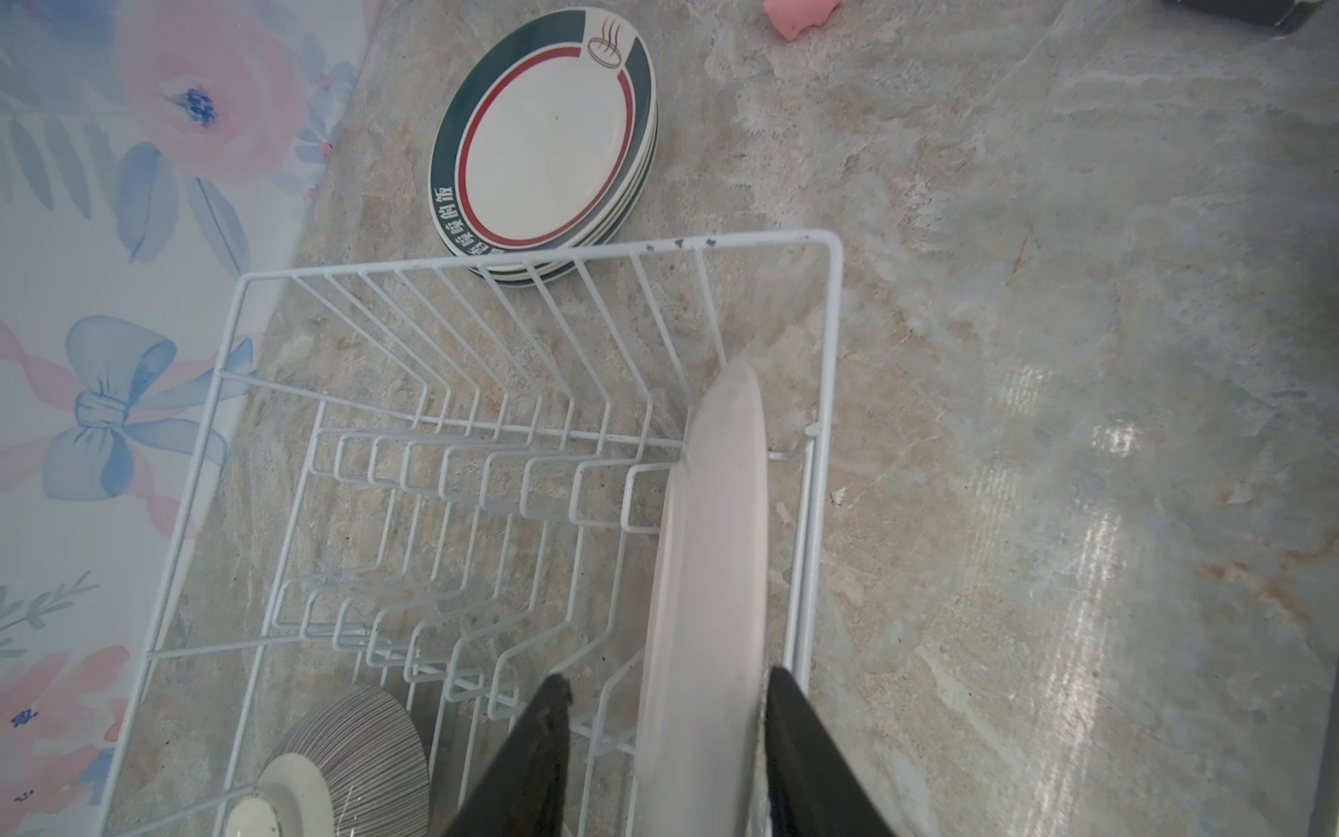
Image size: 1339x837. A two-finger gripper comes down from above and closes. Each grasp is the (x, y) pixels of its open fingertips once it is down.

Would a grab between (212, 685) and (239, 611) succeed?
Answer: Yes

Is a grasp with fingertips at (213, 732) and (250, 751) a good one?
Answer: No

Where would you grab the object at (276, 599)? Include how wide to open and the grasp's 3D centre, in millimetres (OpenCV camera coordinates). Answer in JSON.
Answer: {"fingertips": [[236, 680], [246, 608]], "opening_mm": 46, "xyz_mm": [-298, 143, 335]}

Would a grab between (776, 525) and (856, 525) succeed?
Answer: Yes

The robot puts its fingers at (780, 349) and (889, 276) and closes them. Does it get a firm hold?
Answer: Yes

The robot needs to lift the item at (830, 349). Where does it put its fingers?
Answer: [[785, 404], [882, 361]]

